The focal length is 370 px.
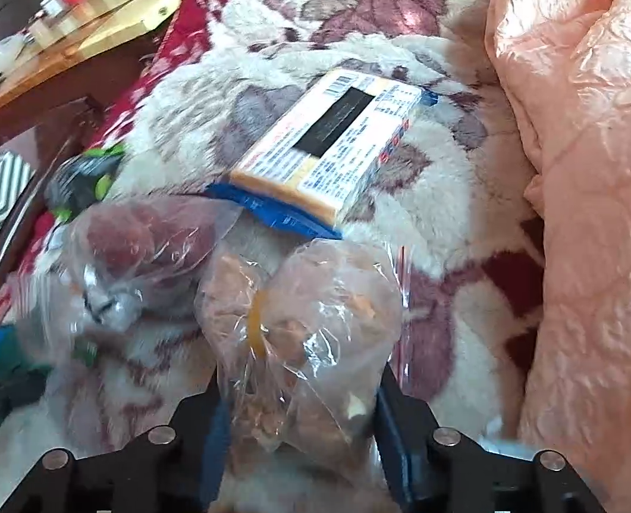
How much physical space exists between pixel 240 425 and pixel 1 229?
11.46 inches

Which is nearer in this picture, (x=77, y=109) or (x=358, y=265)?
(x=358, y=265)

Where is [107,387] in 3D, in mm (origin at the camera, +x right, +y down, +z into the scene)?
(-90, 56, 134)

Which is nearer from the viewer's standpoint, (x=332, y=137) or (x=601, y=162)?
(x=601, y=162)

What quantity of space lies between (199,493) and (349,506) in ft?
0.21

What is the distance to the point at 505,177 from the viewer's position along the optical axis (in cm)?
16.4

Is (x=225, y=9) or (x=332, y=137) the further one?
(x=225, y=9)

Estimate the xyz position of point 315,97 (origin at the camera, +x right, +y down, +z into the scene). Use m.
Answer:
(0.000, -0.085, 0.184)

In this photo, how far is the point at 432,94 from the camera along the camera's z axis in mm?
185

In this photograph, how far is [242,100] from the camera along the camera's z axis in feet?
0.72

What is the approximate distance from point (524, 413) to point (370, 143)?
128 mm

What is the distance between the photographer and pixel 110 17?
46.1 centimetres

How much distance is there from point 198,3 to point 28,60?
2.428 ft

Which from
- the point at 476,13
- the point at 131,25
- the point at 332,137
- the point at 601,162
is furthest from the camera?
the point at 131,25

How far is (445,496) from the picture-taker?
0.195 ft

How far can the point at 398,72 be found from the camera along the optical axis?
211mm

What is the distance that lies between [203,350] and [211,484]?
0.08 metres

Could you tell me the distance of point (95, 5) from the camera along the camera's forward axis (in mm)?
685

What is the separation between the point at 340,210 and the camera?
14.2 centimetres

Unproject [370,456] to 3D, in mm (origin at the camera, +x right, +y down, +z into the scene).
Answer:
(18, 62, 101)

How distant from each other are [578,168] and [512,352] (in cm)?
7.4

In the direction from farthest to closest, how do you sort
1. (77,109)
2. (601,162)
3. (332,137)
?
(77,109)
(332,137)
(601,162)

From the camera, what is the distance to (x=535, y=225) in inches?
5.91
